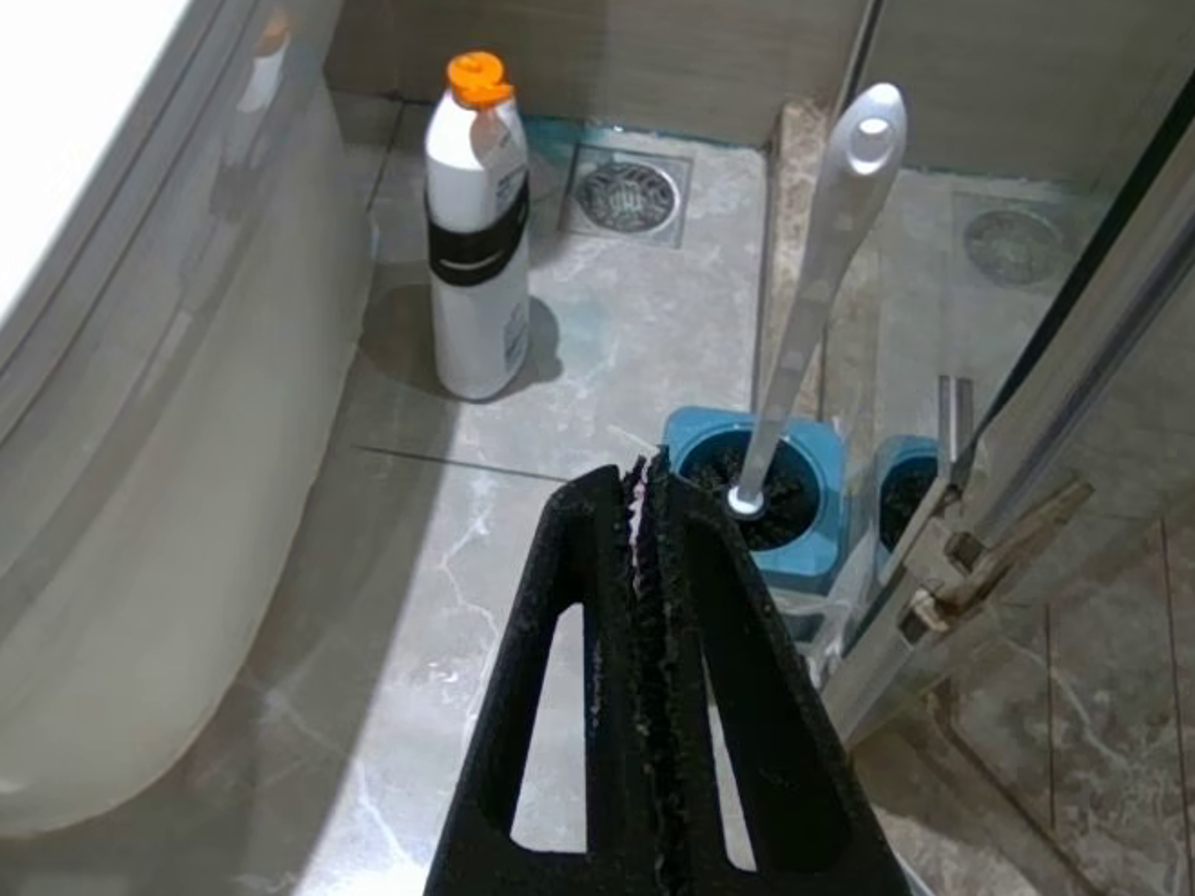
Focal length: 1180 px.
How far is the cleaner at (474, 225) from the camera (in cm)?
72.2
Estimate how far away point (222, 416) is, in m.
0.649
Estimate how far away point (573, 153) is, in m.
0.956
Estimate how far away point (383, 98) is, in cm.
98.8
